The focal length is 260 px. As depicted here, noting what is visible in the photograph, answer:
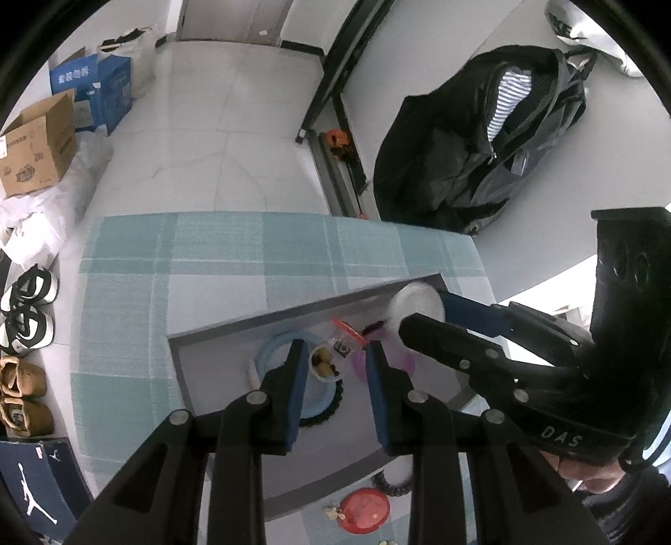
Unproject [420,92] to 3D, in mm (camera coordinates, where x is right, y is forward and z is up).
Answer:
(264, 601, 599)

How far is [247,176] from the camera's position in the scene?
0.736 metres

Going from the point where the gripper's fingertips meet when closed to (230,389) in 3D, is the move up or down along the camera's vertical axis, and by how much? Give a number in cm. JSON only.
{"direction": "down", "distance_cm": 3.2}

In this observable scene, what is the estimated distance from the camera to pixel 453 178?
33.9 cm

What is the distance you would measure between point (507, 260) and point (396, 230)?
26.6 cm

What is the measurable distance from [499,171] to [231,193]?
0.687 meters

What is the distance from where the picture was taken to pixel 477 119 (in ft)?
0.698

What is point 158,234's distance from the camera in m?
0.166

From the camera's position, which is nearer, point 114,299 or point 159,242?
point 114,299

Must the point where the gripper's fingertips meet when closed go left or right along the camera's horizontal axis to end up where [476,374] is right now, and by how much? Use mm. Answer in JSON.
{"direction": "right", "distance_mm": 62}

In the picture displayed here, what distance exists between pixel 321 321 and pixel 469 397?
0.401ft

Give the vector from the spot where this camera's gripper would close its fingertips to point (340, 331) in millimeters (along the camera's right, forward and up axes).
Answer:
(4, 56, 1)

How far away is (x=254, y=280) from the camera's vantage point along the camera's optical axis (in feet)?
0.616

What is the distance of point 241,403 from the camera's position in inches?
2.80

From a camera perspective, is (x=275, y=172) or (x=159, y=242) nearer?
(x=159, y=242)

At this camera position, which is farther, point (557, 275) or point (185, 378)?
point (557, 275)

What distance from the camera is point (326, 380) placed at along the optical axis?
0.528 feet

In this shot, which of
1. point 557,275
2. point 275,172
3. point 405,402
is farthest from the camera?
point 275,172

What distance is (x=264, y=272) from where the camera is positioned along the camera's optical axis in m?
0.193

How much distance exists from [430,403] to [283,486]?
0.131m

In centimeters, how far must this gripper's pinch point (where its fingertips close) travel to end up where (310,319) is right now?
4.0

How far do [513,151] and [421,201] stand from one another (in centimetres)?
17.5

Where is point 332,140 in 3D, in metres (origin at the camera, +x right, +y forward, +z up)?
(-0.010, 0.903, 0.575)

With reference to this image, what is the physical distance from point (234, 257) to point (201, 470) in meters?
0.158

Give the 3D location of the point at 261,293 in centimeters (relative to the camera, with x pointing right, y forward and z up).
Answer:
(-5.5, 18.7, -0.5)

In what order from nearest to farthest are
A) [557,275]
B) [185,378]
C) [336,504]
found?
[185,378]
[336,504]
[557,275]

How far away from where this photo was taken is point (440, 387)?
19.0 cm
